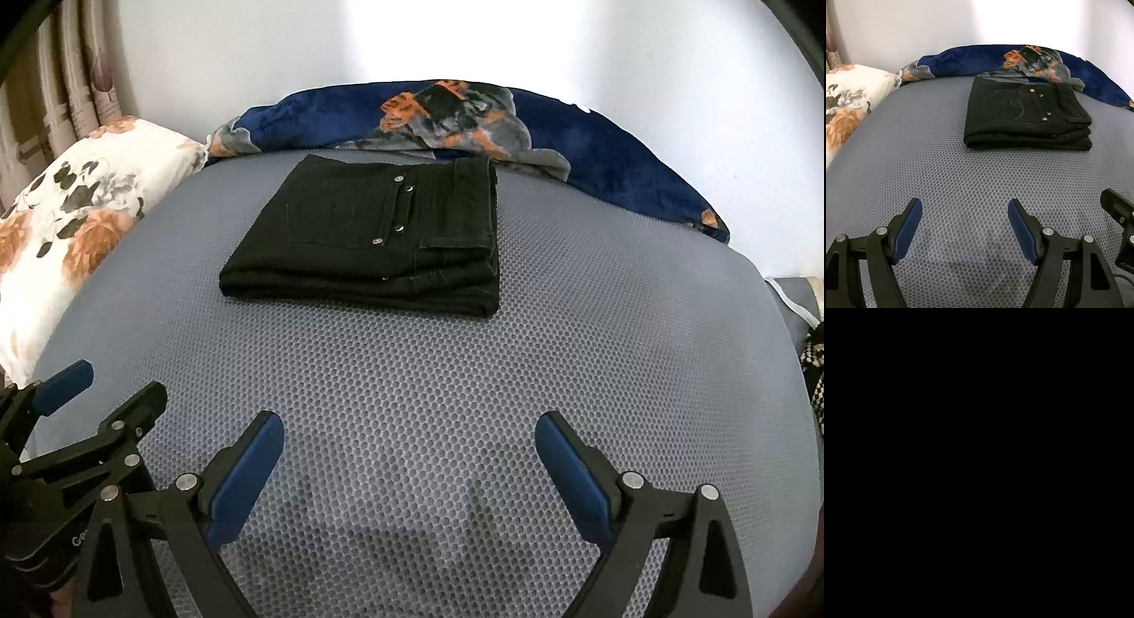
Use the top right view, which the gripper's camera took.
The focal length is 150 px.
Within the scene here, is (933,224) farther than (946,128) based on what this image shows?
No

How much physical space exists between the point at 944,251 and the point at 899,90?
0.555 meters

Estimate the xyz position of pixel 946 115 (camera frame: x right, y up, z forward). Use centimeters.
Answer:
(-7.6, 8.9, 33.9)

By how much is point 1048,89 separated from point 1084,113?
0.374 feet

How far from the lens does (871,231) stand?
0.552 feet

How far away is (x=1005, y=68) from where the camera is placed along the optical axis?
0.439 meters

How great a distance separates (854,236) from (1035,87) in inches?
19.30

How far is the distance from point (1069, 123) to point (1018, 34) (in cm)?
41.4

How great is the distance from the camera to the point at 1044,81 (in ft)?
1.481

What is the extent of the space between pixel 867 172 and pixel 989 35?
1.906ft

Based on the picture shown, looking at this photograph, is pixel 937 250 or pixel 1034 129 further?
pixel 1034 129

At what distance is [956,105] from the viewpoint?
36.7 cm

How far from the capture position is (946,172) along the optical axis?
0.239m

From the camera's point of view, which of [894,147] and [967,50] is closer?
[894,147]

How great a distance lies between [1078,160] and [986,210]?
196 mm

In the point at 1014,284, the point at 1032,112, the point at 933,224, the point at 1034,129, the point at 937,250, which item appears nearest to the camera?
the point at 1014,284

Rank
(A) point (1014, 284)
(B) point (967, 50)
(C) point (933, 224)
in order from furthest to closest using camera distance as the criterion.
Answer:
(B) point (967, 50) > (C) point (933, 224) > (A) point (1014, 284)

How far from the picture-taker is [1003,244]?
0.546 ft

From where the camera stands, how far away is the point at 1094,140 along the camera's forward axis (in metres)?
0.278

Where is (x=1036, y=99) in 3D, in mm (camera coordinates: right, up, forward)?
(130, 123, 312)

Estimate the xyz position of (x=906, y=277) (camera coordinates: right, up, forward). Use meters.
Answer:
(-0.091, -0.161, 0.132)

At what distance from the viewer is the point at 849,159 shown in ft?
0.871

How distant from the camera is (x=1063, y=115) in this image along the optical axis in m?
0.263
